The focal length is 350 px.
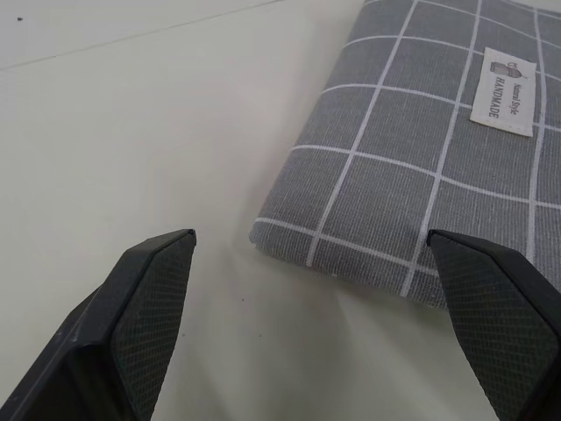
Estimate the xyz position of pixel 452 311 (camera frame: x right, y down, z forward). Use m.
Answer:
(0.045, 0.026, 0.089)

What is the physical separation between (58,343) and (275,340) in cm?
6.8

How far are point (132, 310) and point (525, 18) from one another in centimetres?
24.4

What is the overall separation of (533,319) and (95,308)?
0.077 meters

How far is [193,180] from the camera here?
153 mm

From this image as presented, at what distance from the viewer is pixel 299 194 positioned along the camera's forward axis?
13.0 centimetres

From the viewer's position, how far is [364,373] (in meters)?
0.105

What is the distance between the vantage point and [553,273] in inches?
4.13

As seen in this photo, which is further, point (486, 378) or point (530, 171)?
point (530, 171)

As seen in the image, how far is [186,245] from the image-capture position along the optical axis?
98 mm

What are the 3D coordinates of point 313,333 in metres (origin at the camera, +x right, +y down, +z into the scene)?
(0.011, 0.039, 0.112)

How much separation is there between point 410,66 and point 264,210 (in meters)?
0.097

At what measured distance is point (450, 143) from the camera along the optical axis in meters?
0.135

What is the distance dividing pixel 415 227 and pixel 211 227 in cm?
7.5

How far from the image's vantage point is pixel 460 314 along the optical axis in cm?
8.5

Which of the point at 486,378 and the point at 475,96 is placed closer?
the point at 486,378

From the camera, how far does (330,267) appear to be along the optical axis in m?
0.117

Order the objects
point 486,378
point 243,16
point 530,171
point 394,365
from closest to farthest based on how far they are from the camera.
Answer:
point 486,378, point 394,365, point 530,171, point 243,16

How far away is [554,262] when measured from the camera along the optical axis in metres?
0.107

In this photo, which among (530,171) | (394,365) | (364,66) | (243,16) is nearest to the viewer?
(394,365)

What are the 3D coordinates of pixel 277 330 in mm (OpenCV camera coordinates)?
(-1, 38, 113)

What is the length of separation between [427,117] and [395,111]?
1.3 centimetres

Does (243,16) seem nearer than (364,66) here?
No
